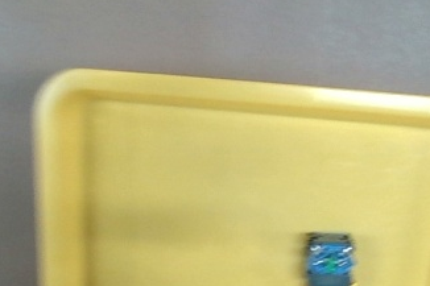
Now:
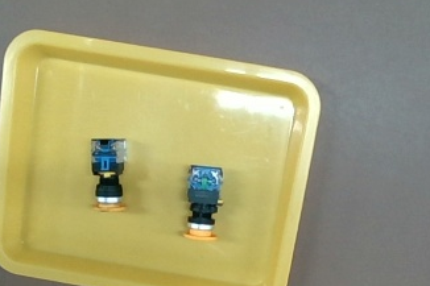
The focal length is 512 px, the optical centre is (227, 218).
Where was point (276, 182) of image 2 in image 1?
[427, 248]
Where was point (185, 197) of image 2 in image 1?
[300, 274]
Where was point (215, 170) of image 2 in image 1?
[344, 246]
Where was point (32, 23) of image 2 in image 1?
[68, 52]
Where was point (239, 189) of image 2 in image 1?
[374, 260]
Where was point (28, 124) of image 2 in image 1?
[78, 193]
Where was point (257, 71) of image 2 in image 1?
[404, 103]
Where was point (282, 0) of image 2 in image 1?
out of view
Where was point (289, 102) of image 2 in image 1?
out of view
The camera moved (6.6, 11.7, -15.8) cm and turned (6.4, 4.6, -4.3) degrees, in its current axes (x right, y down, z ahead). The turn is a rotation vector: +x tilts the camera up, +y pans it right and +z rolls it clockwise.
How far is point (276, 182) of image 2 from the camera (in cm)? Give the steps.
Match in image 1: (427, 248)
Lens distortion: small
Without the rotation = (427, 248) rotated by (-6.4, -4.6, 4.3) degrees = (379, 318)
Disparity in y = 318 - 182 = 136 px
Pixels from centre = 318 - 218 = 100 px
Depth = (focal length × move down - pixels from centre × move ahead) / disparity = (512 × 11.7 - 100 × (-15.8)) / 136 = (5990.4 - (-1580)) / 136 = 7570.4 / 136 = 55.7 cm
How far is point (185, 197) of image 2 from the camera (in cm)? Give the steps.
Match in image 1: (300, 274)
Lens distortion: small
Without the rotation = (300, 274) rotated by (-6.4, -4.6, 4.3) degrees = (253, 336)
Disparity in y = 336 - 197 = 139 px
Pixels from centre = 336 - 218 = 118 px
Depth = (focal length × move down - pixels from centre × move ahead) / disparity = (512 × 11.7 - 118 × (-15.8)) / 139 = (5990.4 - (-1864.4)) / 139 = 7854.8 / 139 = 56.5 cm
